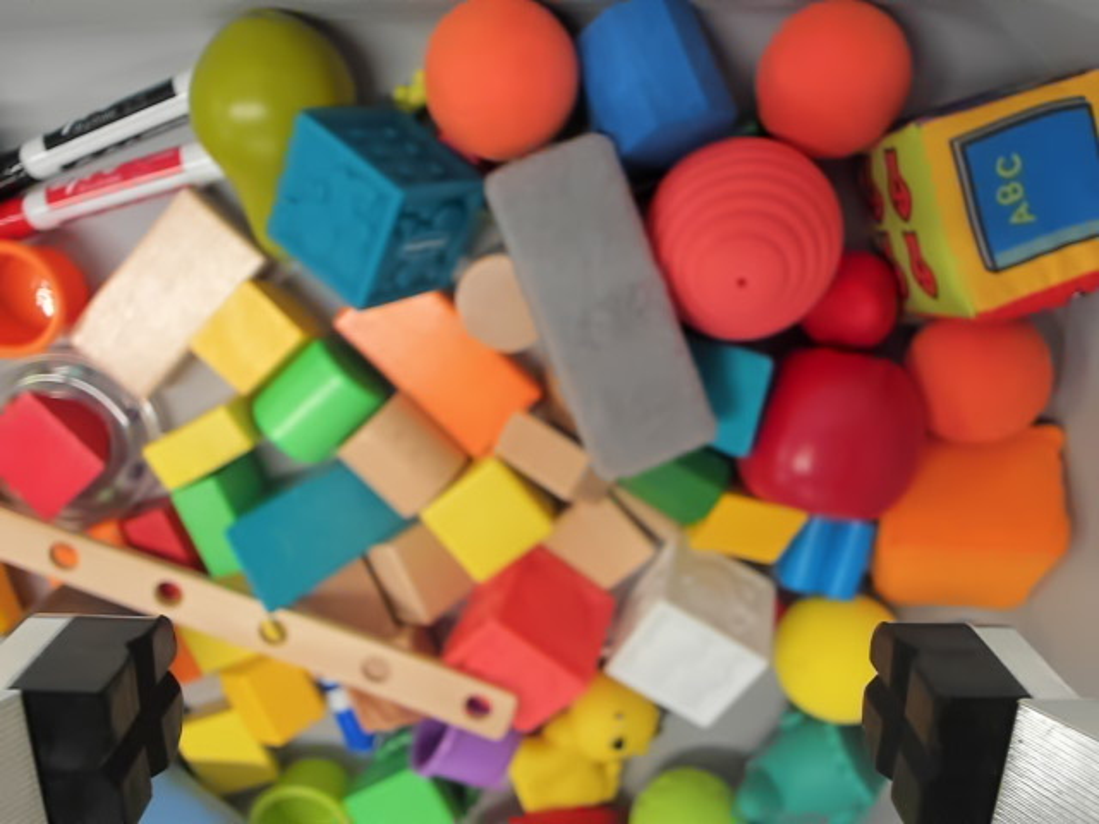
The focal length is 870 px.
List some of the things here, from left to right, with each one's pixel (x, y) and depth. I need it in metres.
1. marker pen: [43, 208]; 0.386 m
2. marker pen: [157, 109]; 0.375 m
3. blue block: [287, 545]; 0.393 m
4. wooden strip with holes: [346, 656]; 0.400 m
5. blue block: [370, 201]; 0.315 m
6. orange ball: [502, 76]; 0.317 m
7. colorful ABC cube: [536, 630]; 0.387 m
8. gray rectangular block: [567, 217]; 0.328 m
9. blue block: [653, 81]; 0.322 m
10. white wooden cube: [692, 636]; 0.382 m
11. blue block: [737, 380]; 0.363 m
12. blue block: [830, 558]; 0.404 m
13. orange ball: [835, 78]; 0.327 m
14. red apple: [842, 435]; 0.354 m
15. orange ball: [979, 381]; 0.369 m
16. colorful ABC cube: [986, 208]; 0.330 m

